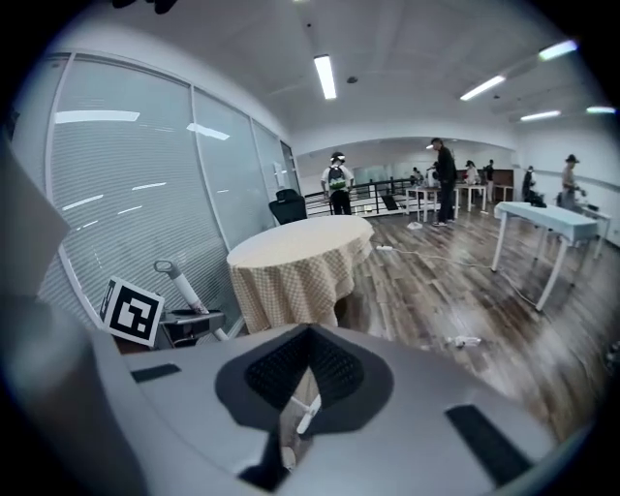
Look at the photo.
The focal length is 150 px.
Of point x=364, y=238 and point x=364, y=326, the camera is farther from point x=364, y=326.
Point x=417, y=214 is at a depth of 346.1 cm.
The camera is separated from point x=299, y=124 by 313.8 cm.
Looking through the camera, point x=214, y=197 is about 111.7 cm away.
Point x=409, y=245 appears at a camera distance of 203.2 cm.
